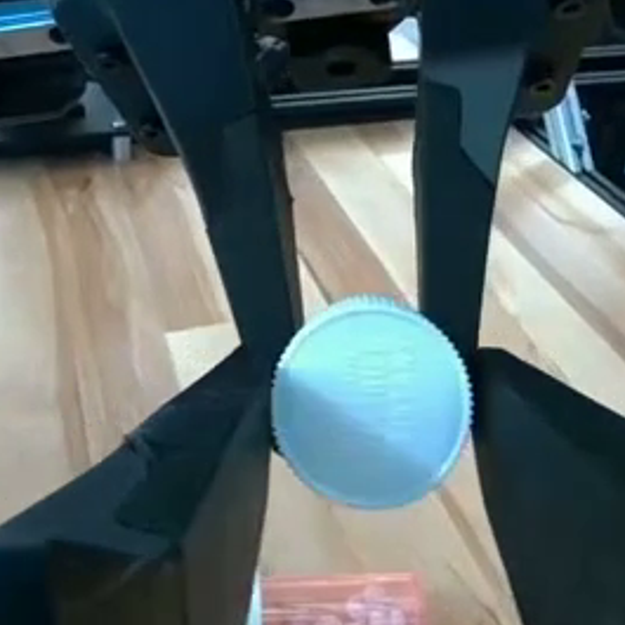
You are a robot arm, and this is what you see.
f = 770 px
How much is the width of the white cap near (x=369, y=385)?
About 26 mm, judging by the image.

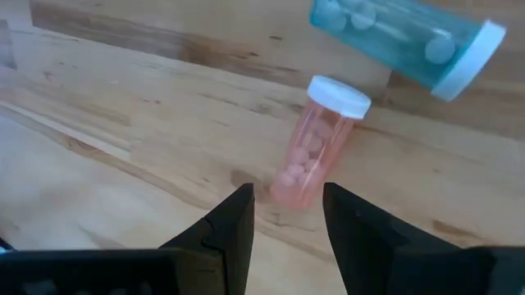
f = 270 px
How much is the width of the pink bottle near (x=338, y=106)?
About 26 mm, judging by the image.

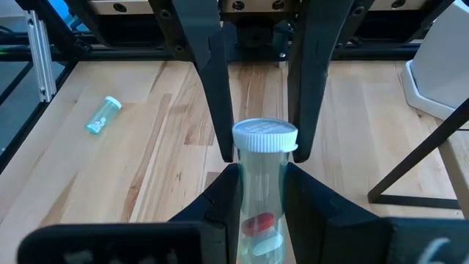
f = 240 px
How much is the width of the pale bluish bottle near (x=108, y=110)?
About 27 mm, judging by the image.

